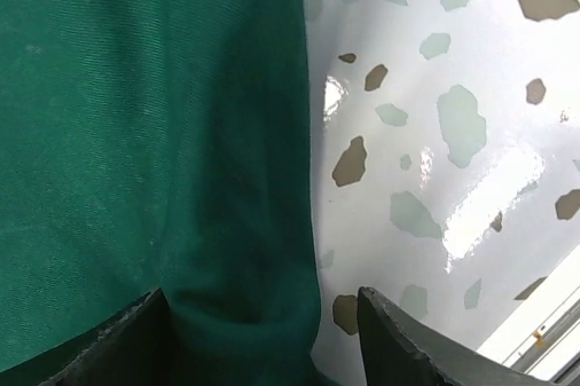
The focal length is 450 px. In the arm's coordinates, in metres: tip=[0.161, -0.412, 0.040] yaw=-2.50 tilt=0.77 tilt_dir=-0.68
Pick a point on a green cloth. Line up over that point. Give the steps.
Green cloth: at (112, 115)
Spot straight below the gripper: (267, 293)
Gap right in the picture ≈ -0.060 m
Gap up in the picture ≈ 0.061 m
Picture right, in the arm's axes = (cos(yaw), sin(yaw)) = (cos(-2.50), sin(-2.50)) = (-0.801, -0.598)
Picture up, in the arm's axes = (-sin(yaw), cos(yaw)) = (0.598, -0.801)
Move = gap right * picture right + gap up * picture up = -0.060 * (-0.801, -0.598) + 0.061 * (0.598, -0.801) = (0.085, -0.013) m
Goal = tip + move = (0.161, -0.412) + (0.085, -0.013) = (0.246, -0.425) m
Distance to move = sqrt(0.085^2 + (-0.013)^2) = 0.086 m
Lined up already (within 0.02 m)? 0.086 >= 0.02, so no
